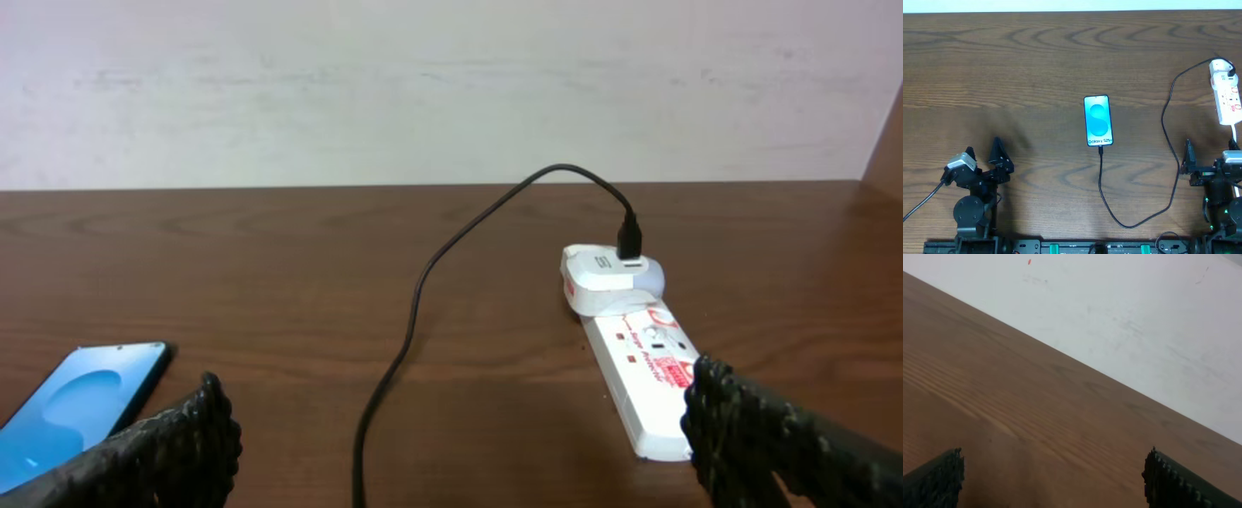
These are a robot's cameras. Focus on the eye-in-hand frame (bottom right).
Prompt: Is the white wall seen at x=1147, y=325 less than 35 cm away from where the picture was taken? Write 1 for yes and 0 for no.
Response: 0

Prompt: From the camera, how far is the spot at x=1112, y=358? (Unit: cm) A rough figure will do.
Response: 63 cm

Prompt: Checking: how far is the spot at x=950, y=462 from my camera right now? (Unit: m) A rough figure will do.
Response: 0.08 m

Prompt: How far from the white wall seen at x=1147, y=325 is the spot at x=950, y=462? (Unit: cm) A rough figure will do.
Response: 57 cm

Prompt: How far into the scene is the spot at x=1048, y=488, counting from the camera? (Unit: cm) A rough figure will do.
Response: 28 cm

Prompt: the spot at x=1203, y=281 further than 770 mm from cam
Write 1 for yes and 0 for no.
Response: 0

